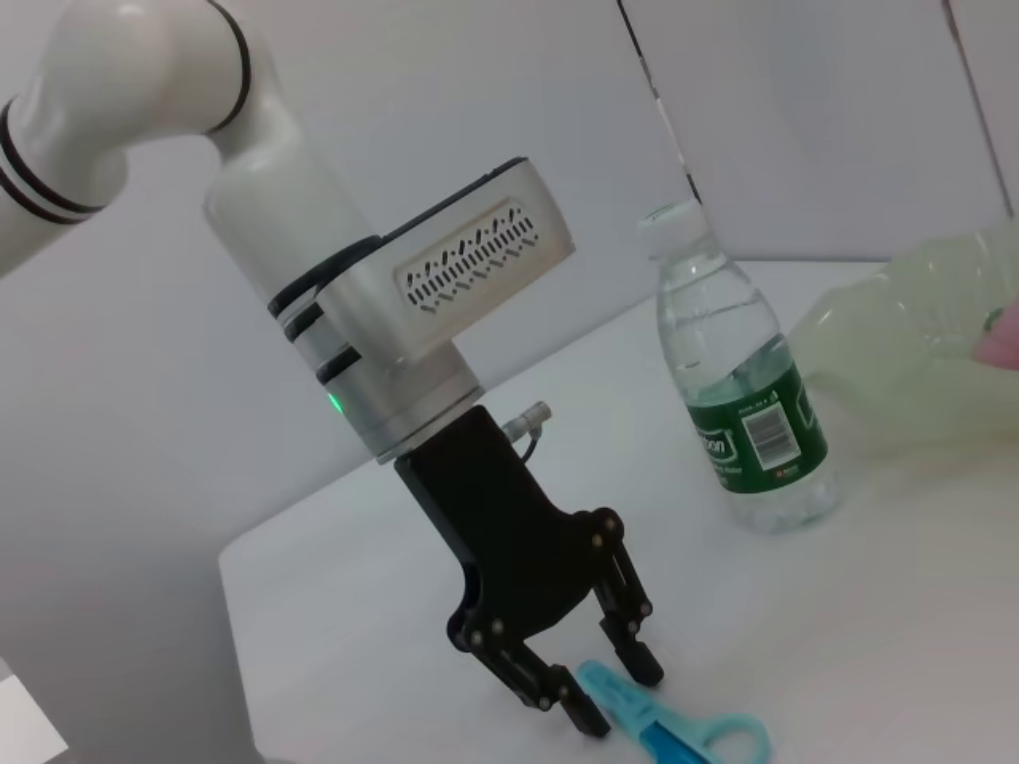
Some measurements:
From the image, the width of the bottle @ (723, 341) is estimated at 5.7 centimeters.
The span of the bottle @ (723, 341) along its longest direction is 17.8 centimeters.
